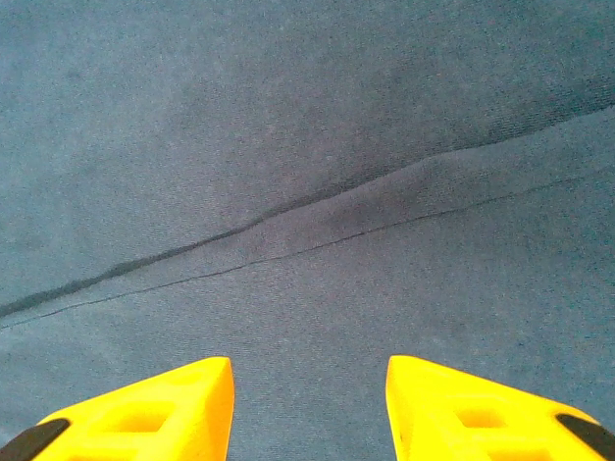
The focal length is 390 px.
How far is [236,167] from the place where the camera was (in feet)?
0.491

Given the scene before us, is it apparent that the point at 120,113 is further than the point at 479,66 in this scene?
Yes

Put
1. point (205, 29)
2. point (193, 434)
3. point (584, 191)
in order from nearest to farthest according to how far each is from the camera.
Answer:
1. point (193, 434)
2. point (584, 191)
3. point (205, 29)

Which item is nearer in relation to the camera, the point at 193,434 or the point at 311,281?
the point at 193,434

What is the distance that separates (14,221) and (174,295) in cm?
9.6

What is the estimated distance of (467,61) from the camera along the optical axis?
122 millimetres

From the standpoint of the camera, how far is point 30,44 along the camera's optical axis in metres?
0.170

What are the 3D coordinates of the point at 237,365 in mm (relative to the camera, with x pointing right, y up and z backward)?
(-30, -57, -163)

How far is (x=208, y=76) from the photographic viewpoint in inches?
5.81

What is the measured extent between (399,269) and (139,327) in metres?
0.120

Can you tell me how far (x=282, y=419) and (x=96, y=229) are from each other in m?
0.118

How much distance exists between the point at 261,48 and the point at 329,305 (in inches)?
3.88

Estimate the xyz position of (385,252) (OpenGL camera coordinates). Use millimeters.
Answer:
(28, -8, -138)

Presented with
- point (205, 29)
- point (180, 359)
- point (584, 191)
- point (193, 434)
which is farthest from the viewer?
point (180, 359)

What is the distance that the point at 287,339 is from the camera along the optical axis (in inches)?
6.08

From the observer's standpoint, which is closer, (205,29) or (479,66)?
(479,66)

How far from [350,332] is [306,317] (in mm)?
18

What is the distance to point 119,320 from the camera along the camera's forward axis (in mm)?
178

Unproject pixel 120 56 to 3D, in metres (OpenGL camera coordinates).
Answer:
(-0.078, 0.072, -0.157)

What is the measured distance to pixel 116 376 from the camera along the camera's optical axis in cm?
18.3

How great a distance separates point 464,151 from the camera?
12.6cm

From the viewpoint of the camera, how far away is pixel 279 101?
0.463 ft

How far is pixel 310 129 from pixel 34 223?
0.145m
